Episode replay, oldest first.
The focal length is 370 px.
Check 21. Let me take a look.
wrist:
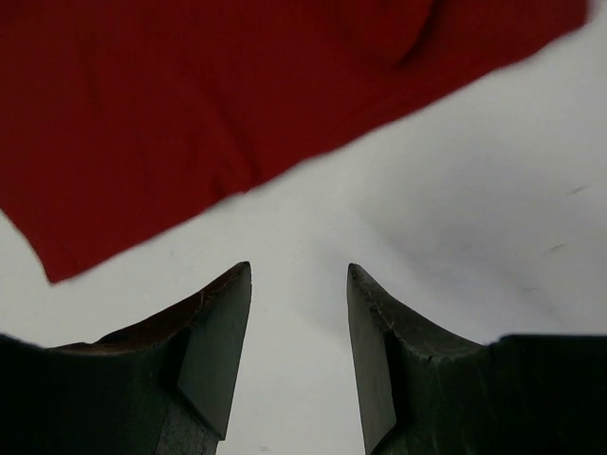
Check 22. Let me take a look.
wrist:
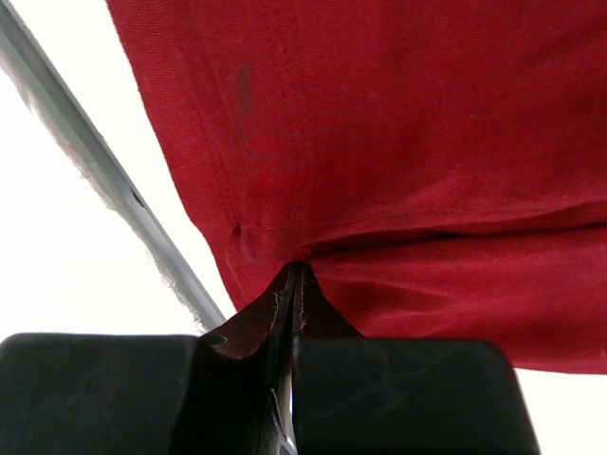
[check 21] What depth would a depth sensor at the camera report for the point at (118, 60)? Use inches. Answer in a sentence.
The z-distance from the camera to the point at (118, 60) is 8.0 inches.
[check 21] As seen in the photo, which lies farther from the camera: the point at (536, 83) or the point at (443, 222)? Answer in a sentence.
Of the point at (536, 83) and the point at (443, 222), the camera is farther from the point at (443, 222).
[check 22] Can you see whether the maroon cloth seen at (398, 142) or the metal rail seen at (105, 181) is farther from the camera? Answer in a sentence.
Comparing the metal rail seen at (105, 181) and the maroon cloth seen at (398, 142), the more distant object is the metal rail.
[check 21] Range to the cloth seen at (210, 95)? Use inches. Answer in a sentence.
Measured from the camera, the cloth seen at (210, 95) is 8.1 inches away.
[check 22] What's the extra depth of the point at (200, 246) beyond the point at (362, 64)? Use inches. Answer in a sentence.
The point at (200, 246) is farther from the camera than the point at (362, 64) by 2.3 inches.
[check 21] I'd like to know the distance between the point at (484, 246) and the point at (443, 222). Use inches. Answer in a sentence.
The segment joining the point at (484, 246) and the point at (443, 222) has a length of 1.2 inches.
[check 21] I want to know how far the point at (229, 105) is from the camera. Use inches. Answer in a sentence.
Seen from the camera, the point at (229, 105) lies at a depth of 8.1 inches.
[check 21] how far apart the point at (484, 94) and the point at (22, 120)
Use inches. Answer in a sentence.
A straight line from the point at (484, 94) to the point at (22, 120) would be 10.6 inches long.
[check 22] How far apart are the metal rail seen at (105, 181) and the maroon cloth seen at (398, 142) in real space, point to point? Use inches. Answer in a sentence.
The distance from the metal rail seen at (105, 181) to the maroon cloth seen at (398, 142) is 4.3 inches.
